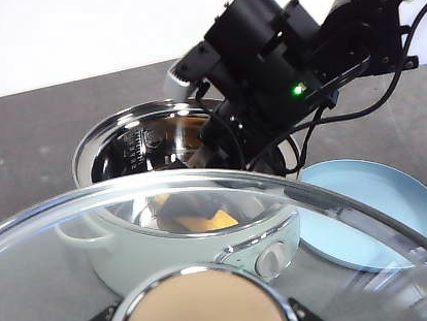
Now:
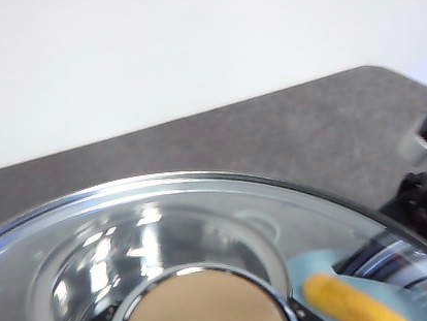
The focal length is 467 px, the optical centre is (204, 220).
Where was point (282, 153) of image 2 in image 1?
hidden
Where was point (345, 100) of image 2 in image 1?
hidden
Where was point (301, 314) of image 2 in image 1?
on the gripper
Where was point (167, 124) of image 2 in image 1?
hidden
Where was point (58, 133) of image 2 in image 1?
[97, 55]
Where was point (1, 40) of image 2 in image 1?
out of view
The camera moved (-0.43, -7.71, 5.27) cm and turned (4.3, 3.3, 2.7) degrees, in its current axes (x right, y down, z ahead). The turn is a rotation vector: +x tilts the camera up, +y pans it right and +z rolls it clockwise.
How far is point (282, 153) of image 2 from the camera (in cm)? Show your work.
In image 1: hidden, so can't triangulate
Estimated depth: about 85.1 cm
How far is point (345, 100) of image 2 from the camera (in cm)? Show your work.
In image 1: hidden, so can't triangulate
Estimated depth: about 100.8 cm
